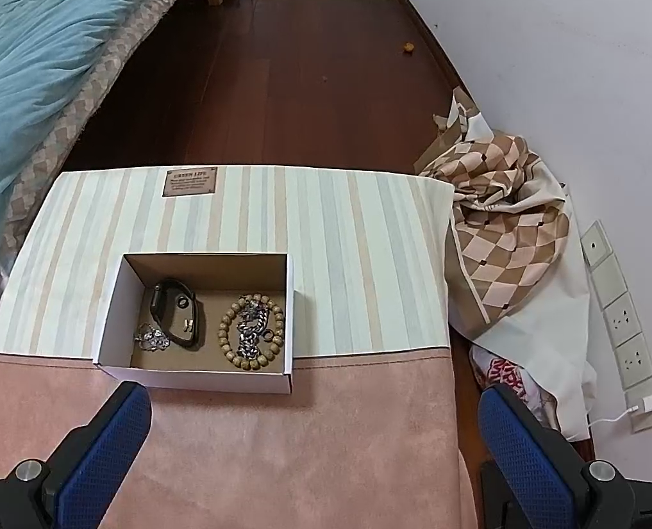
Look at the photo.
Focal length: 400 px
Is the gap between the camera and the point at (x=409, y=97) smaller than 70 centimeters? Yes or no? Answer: no
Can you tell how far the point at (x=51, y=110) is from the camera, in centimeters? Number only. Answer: 53.9
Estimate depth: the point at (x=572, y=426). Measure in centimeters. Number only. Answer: 60.0
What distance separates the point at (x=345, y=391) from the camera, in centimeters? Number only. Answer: 37.5
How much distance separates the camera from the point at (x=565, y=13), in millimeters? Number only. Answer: 670
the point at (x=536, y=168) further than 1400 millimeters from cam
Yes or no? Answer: no
